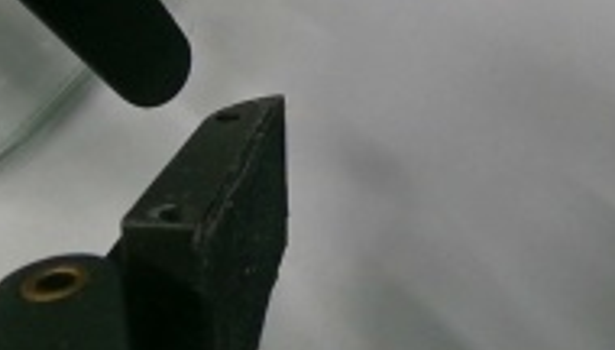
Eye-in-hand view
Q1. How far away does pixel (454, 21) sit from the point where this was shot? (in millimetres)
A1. 142 millimetres

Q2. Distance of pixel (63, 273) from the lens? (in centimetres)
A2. 6.8 centimetres

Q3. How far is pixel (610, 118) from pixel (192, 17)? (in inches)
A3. 3.7 inches

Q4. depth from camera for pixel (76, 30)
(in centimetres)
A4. 11.3 centimetres

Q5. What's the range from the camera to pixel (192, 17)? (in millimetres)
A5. 164 millimetres

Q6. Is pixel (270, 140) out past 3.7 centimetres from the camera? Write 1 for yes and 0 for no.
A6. 1

